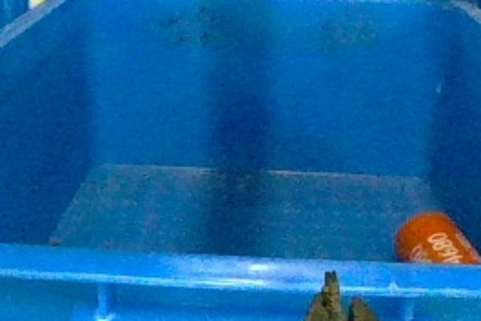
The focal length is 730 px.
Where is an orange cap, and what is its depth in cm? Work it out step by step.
Position in the image: (440, 238)
Edge pixels: (396, 237), (463, 237)
Apparent size = 463 − 396 = 67 px
Real size ≈ 4.3 cm
Depth = focal length × real size / apparent size = 730 × 4.3 / 67 = 46.9 cm
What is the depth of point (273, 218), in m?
0.57
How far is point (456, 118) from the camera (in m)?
0.55
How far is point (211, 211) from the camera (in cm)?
57.5
